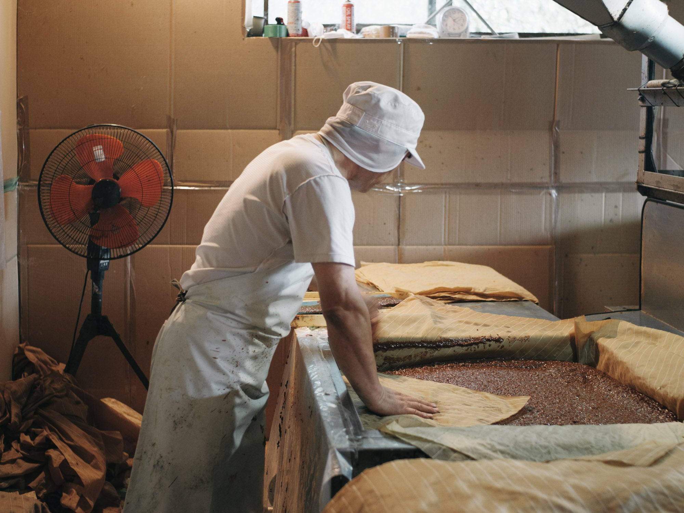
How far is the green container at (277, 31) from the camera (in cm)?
302.0
